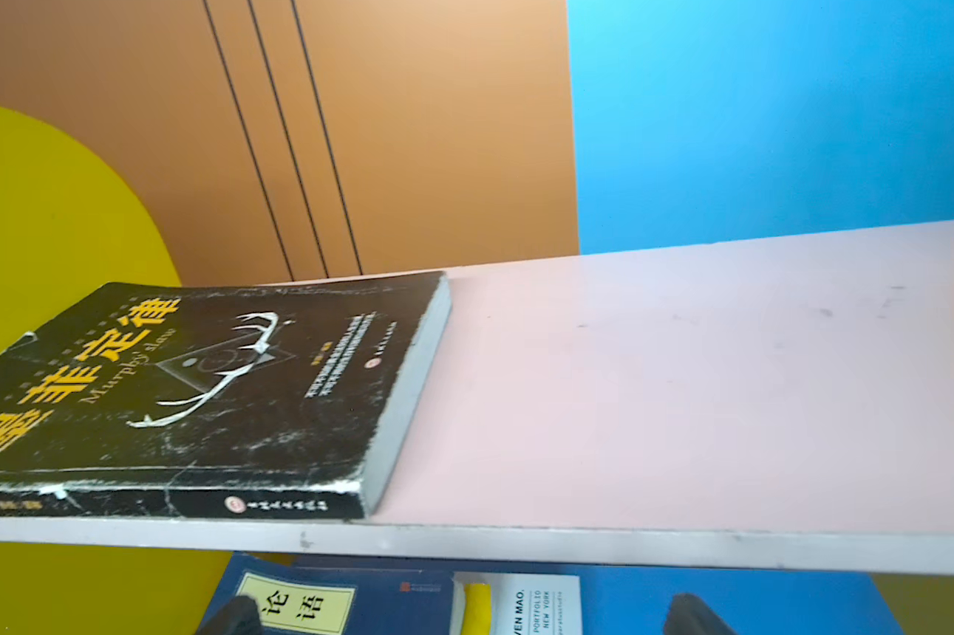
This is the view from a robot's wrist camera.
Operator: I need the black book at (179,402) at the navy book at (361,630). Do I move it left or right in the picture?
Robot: right
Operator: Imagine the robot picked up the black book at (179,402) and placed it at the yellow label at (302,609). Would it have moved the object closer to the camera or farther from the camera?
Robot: farther
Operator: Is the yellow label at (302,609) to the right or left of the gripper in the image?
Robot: left
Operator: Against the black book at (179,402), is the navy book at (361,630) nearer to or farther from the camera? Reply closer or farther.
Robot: farther
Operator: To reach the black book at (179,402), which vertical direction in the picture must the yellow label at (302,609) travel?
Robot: up
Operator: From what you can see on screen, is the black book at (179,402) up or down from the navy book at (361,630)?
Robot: up
